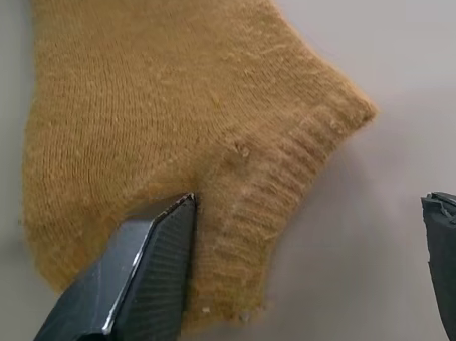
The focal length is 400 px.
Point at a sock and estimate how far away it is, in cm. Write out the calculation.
Pixel: (178, 85)
Edge pixels: (27, 130), (372, 117)
Size in pixels = √((372 − 27)² + (130 − 117)²) = 345 px
Physical size ≈ 8.9 cm
Distance from the camera = focal length × physical size / size in pixels = 400 × 8.9 / 345 = 10.3 cm
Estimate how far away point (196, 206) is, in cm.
9.8
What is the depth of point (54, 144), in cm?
9.9
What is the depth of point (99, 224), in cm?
9.4
